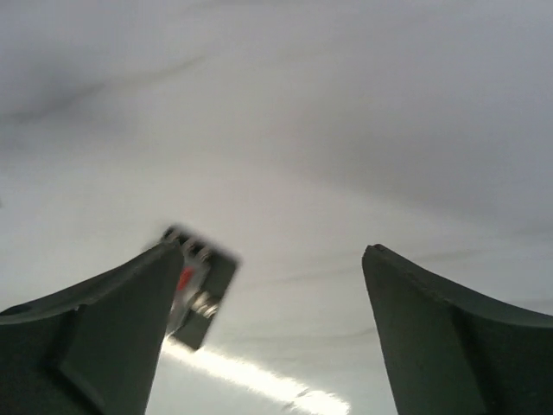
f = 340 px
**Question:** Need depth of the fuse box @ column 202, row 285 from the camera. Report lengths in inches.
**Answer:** about 11.3 in

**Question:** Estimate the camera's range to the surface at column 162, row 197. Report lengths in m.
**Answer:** about 0.296 m

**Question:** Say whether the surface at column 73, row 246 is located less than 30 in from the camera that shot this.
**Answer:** yes

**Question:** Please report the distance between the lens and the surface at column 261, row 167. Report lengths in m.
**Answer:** about 0.282 m

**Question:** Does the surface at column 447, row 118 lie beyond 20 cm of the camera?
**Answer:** yes

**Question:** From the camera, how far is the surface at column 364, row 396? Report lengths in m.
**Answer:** about 0.261 m

